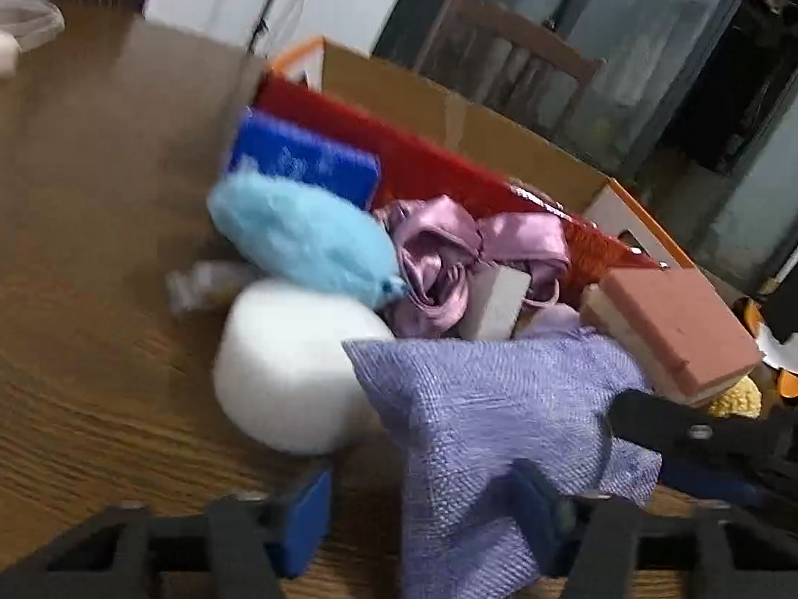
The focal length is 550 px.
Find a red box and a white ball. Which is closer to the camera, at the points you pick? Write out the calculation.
Red box: at (428, 155), depth ≈ 26.4 cm
White ball: at (288, 361), depth ≈ 15.8 cm
Depths: 15.8 < 26.4
Closer: white ball
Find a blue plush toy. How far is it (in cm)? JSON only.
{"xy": [302, 236], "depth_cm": 18.3}
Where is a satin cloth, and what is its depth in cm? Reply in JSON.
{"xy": [434, 257], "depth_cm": 25.0}
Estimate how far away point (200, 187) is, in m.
0.28
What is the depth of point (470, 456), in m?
0.15
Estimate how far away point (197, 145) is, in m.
0.31
